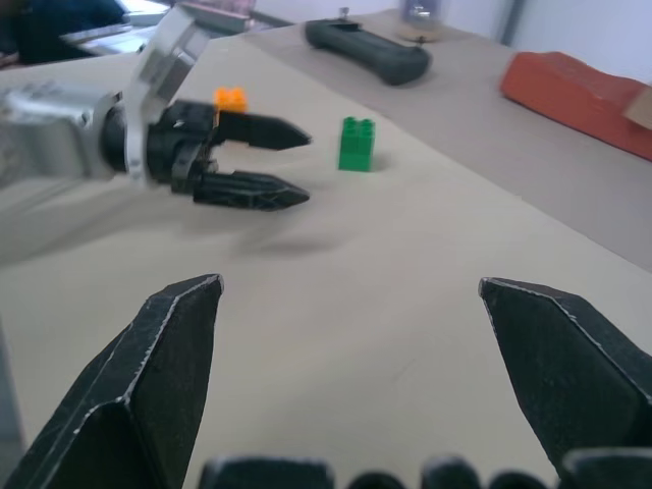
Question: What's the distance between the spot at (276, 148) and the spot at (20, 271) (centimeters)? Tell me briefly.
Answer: Straight line: 20.3 centimetres.

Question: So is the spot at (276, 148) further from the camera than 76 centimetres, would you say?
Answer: no

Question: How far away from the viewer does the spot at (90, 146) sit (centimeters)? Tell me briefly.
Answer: Approximately 26.5 centimetres.

